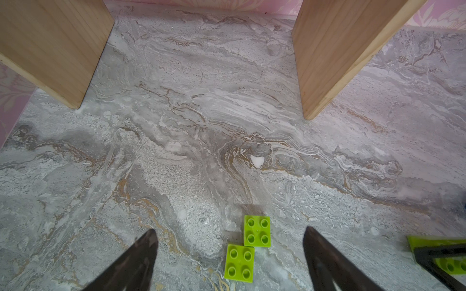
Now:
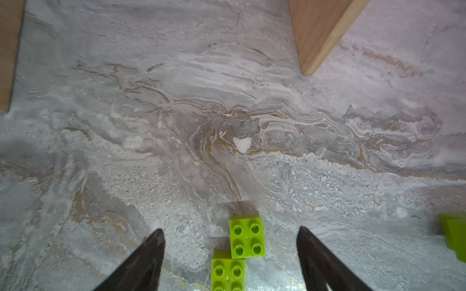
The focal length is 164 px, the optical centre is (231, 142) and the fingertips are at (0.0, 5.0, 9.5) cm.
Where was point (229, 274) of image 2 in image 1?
[241, 258]
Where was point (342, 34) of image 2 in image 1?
[333, 96]
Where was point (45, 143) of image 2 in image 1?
[103, 136]
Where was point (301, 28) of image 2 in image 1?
[306, 88]
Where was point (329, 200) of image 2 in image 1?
[321, 214]
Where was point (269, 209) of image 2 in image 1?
[273, 214]
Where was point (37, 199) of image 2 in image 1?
[87, 179]
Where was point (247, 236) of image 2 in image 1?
[257, 229]
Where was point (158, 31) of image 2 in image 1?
[203, 72]
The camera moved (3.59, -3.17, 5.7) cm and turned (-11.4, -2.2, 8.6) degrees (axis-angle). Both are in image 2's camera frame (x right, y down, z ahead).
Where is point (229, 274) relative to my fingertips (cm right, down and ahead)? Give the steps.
Match in image 1: (241, 258)
Lens distortion: small
Corrected for the turn = (241, 258) rotated by (11.4, 2.2, -8.6) degrees = (259, 212)
Shift in y = 212 - 274 = -62 px
Pixels from centre = 212 - 142 = 70 px
Depth = (focal length * move down - pixels from centre * move ahead) / shift = (164 * (-3.17) - 70 * 5.7) / (-62) = (-519.88 - 399) / (-62) = -918.88 / (-62) = 14.8 cm
Right of the camera ≈ -0.1 cm
Down from the camera ≈ 11.2 cm
Offset = (right, down, depth) - fingertips = (-0.1, 11.2, 14.8) - (0.0, 5.0, 9.5) = (-0.1, 6.2, 5.3) cm
Is that point where the fingertips would close? no
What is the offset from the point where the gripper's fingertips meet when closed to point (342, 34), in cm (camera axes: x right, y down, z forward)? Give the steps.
Match in image 1: (333, 96)
Lens distortion: small
Corrected for the turn = (333, 96) rotated by (11.4, 2.2, -8.6) degrees = (340, 39)
Shift in y = 39 - 34 = 5 px, too small to triangulate
Estimated depth ≈ 14.2 cm
Right of the camera ≈ 9.7 cm
Down from the camera ≈ -8.8 cm
Offset = (right, down, depth) - fingertips = (9.7, -8.8, 14.2) - (0.0, 5.0, 9.5) = (9.7, -13.8, 4.7) cm
Is that point where the fingertips would close? no
